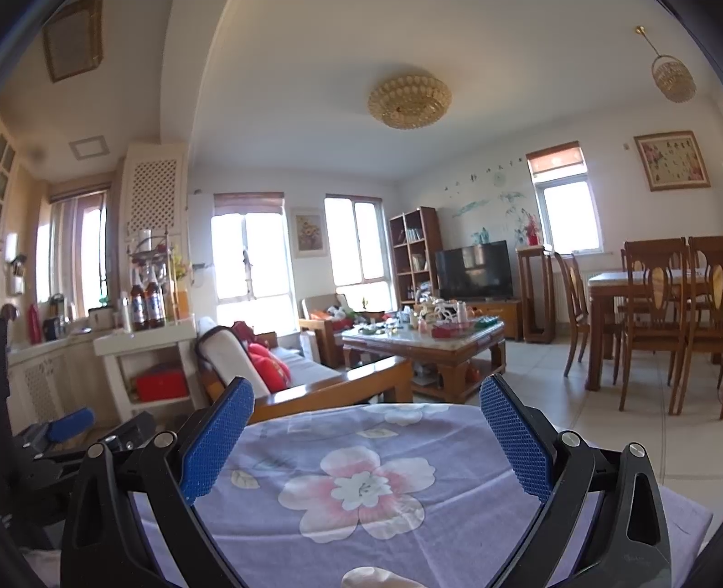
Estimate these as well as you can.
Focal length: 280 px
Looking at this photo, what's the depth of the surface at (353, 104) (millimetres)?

I'd estimate 2362 mm.

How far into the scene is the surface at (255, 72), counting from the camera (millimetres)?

About 1600 mm from the camera.

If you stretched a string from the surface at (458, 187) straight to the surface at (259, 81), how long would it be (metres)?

I'd say 3.180 m.

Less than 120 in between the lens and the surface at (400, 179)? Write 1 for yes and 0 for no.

0

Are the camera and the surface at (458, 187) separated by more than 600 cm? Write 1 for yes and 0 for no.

0

